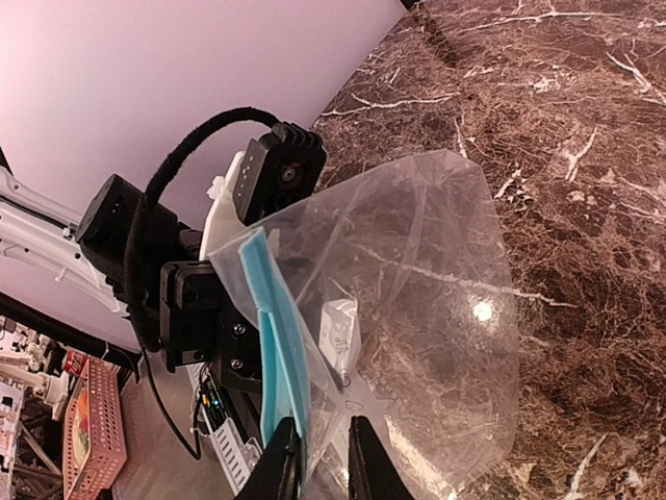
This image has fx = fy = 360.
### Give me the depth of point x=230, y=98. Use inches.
That's 23.4 inches.

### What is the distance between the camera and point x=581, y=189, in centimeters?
About 24.9 centimeters from the camera.

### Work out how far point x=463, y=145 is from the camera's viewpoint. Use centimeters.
36.5 centimeters or so.

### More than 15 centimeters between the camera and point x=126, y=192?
Yes.

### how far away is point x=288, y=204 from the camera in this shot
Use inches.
Point x=288, y=204 sits about 7.1 inches away.

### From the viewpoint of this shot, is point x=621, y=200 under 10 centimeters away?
No.

